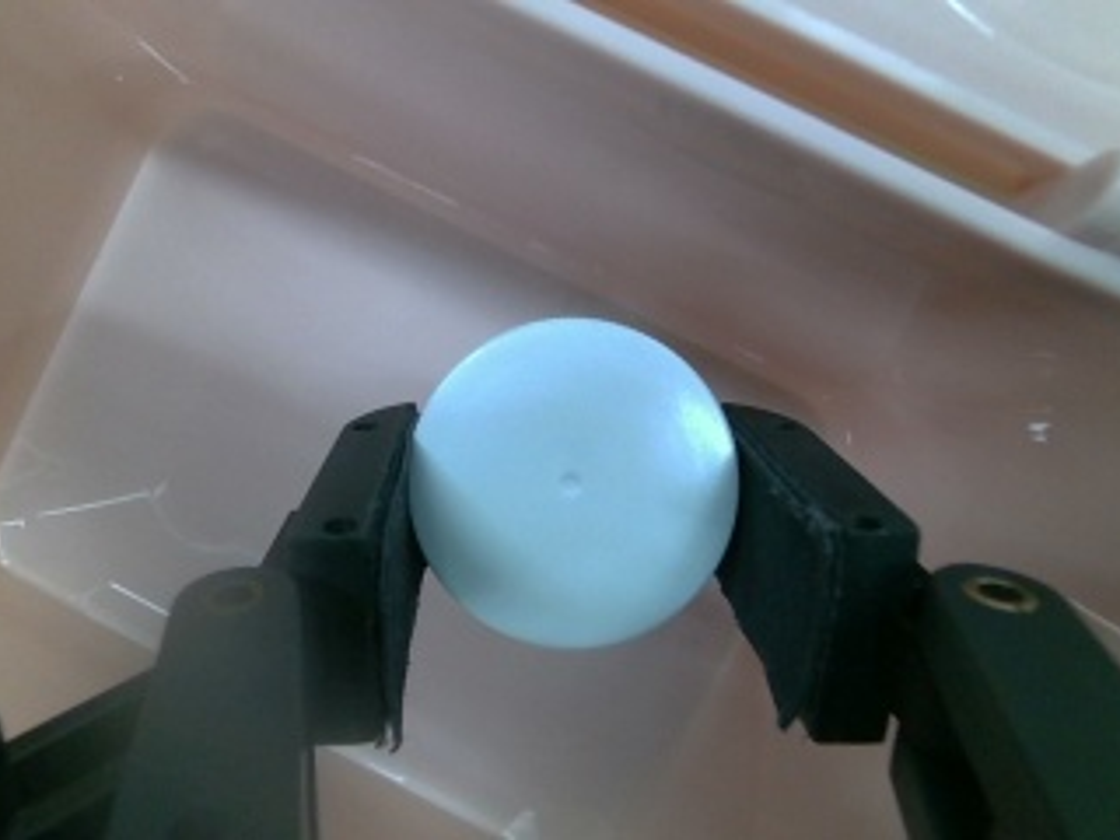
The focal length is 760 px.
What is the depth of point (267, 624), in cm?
6.6
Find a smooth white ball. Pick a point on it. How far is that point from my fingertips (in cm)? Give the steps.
Where the fingertips would meet: pixel (558, 478), depth ≈ 11.2 cm
Smooth white ball: pixel (575, 456), depth ≈ 9.2 cm
Ahead = object depth - fingertip depth = 9.2 - 11.2 = -2.0 cm
Right of the fingertips ≈ 0.0 cm
Down from the fingertips ≈ -0.4 cm
Straight-line distance = √(ahead² + right² + down²) = √((-2.0)² + 0.0² + (-0.4)²) = 2.0 cm
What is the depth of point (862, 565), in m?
0.07
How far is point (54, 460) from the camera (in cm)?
21.3
